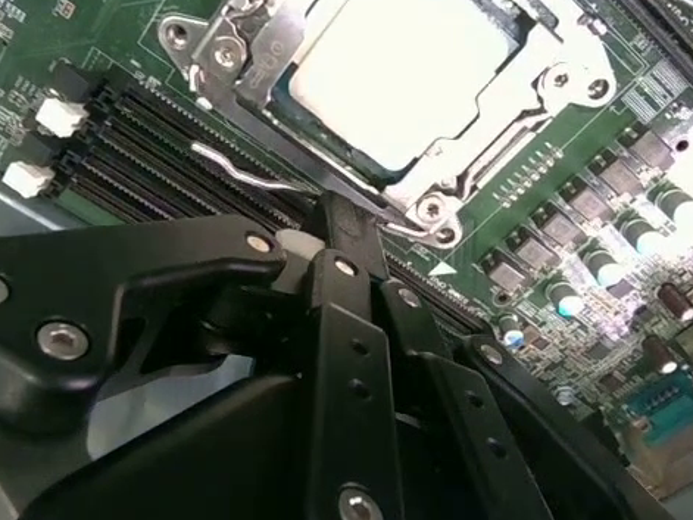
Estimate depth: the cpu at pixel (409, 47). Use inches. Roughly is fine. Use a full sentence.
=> Relative to the camera, the cpu at pixel (409, 47) sits at a depth of 6 in.
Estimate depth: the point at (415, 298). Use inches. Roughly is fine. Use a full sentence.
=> Relative to the camera, the point at (415, 298) sits at a depth of 5 in.
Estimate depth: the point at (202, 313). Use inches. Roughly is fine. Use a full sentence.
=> Relative to the camera, the point at (202, 313) sits at a depth of 4 in.
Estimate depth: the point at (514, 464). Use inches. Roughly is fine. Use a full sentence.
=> Relative to the camera, the point at (514, 464) sits at a depth of 3 in.
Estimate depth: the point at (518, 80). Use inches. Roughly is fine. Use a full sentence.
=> Relative to the camera, the point at (518, 80) sits at a depth of 6 in.
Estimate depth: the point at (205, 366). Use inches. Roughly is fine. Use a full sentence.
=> Relative to the camera, the point at (205, 366) sits at a depth of 4 in.
